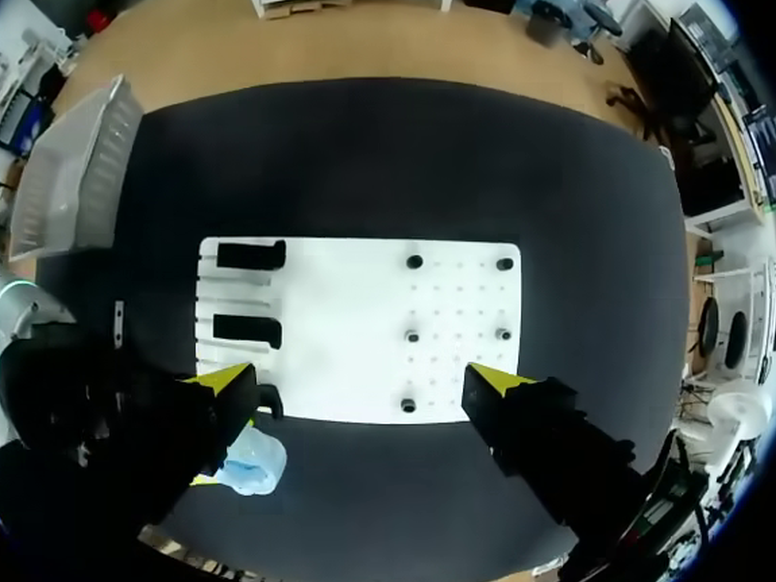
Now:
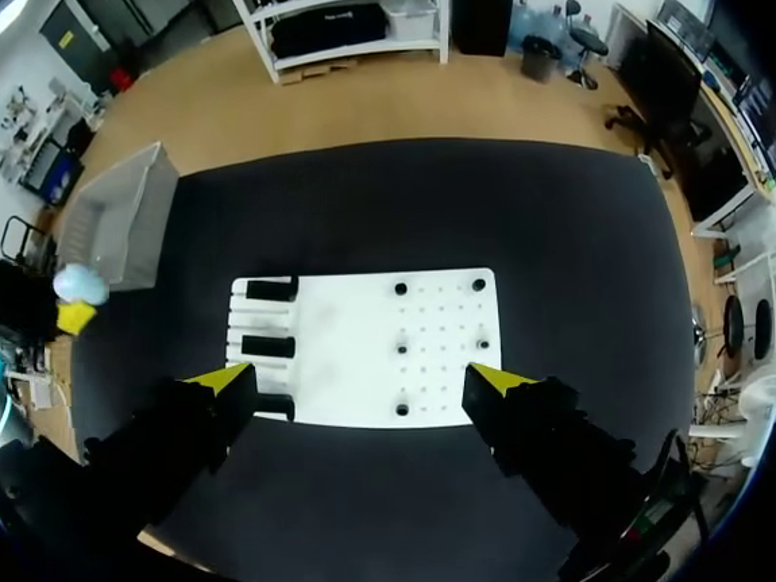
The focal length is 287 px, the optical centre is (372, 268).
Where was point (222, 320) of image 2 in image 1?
[189, 290]
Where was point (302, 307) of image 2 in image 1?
[291, 277]
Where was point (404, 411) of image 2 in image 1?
[410, 407]
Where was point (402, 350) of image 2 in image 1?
[412, 337]
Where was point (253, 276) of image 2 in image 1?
[227, 235]
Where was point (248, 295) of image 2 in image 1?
[220, 260]
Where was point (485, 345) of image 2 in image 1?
[506, 335]
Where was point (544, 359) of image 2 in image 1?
[559, 352]
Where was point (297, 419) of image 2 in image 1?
[286, 412]
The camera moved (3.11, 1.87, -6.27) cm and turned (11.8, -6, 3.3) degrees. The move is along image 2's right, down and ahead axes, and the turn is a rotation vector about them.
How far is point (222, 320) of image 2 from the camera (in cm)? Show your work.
Same point in image 1: (189, 290)
Lens distortion: too large to triangulate
Estimated depth ≈ 31.0 cm
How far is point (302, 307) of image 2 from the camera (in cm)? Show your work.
Same point in image 1: (291, 277)
Lens distortion: small
With the camera's turn undone = (291, 277) rotated by (-11.8, 6, -3.3) degrees = (323, 340)
Shift in y = 340 − 307 = 33 px
Pixels from centre = 340 − 268 = 72 px
Depth = (focal length × move down − pixels from centre × move ahead) / shift = (287 × 1.87 − 72 × (-6.27)) / 33 = (536.69 − (-451.44)) / 33 = 988.13 / 33 = 29.9 cm
